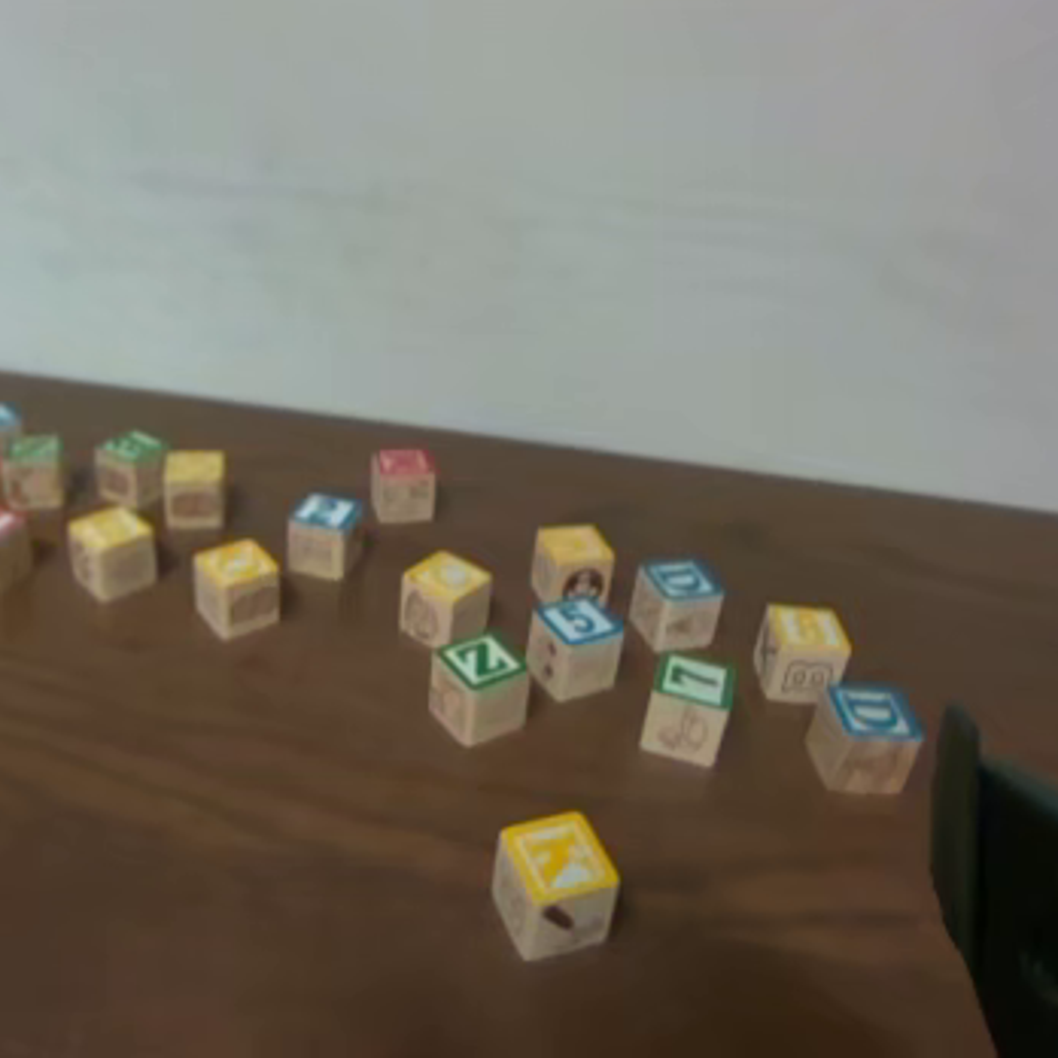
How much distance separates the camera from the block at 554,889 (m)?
roughly 0.306 m

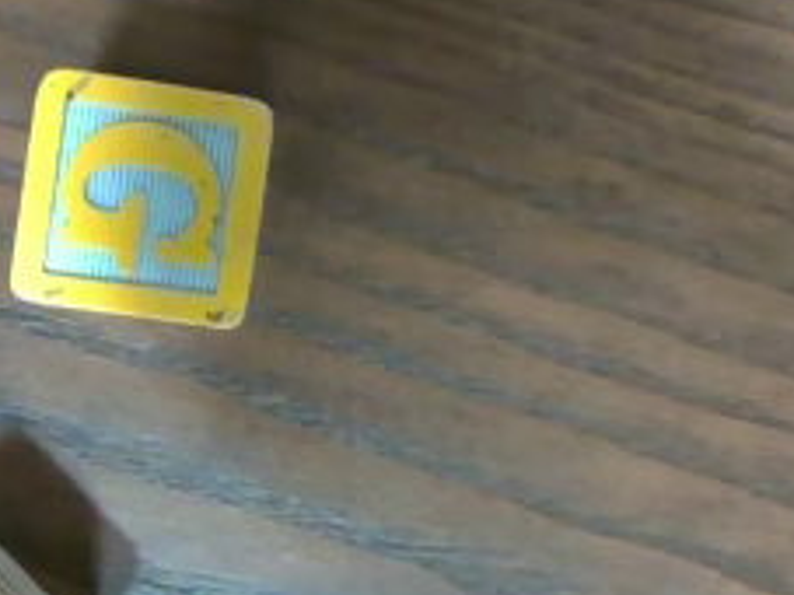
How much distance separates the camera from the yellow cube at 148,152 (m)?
roughly 0.145 m

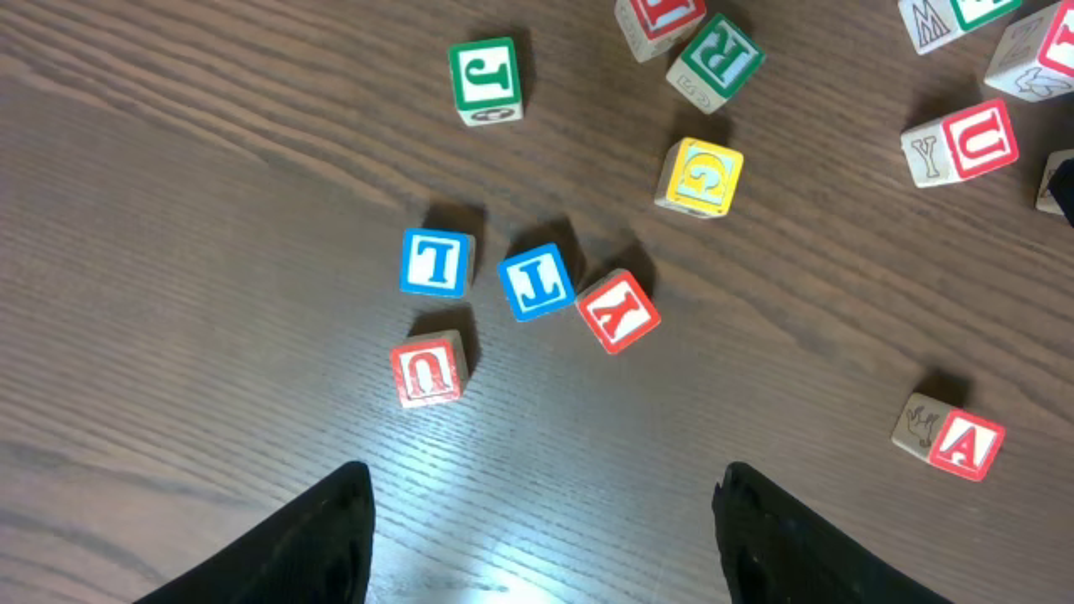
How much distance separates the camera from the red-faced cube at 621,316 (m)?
roughly 0.258 m

